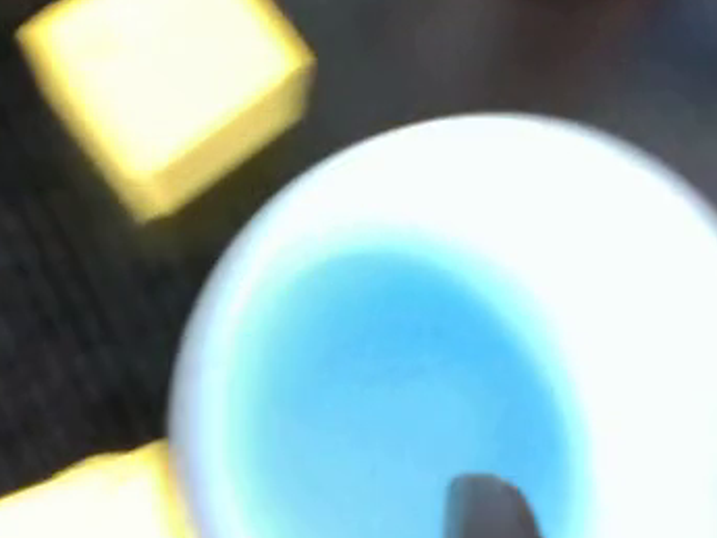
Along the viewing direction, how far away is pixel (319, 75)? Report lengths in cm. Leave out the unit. 28.4
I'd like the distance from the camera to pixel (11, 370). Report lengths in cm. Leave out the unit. 26.2
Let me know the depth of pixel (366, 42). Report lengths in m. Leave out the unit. 0.287
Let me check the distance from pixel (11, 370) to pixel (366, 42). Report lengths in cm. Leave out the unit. 10.8
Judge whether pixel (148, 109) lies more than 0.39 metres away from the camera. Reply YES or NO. NO
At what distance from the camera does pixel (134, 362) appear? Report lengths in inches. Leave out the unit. 10.4
